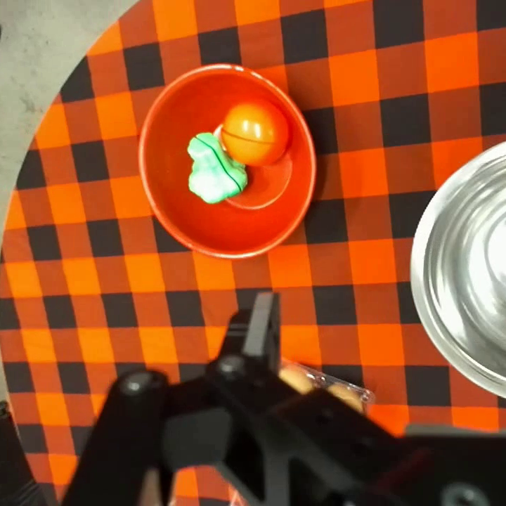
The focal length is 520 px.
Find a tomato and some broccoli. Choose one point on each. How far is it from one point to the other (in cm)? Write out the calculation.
Tomato: pixel (256, 131), depth ≈ 43.1 cm
Broccoli: pixel (216, 172), depth ≈ 44.5 cm
Gap across the image ≈ 4.8 cm
Depth gap = 44.5 − 43.1 = 1.4 cm
Distance = √(gap across the image² + depth gap²) = √(4.8² + 1.4²) = 5.0 cm
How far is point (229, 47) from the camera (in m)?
0.47
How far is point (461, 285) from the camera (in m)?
0.43
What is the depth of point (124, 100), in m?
0.51
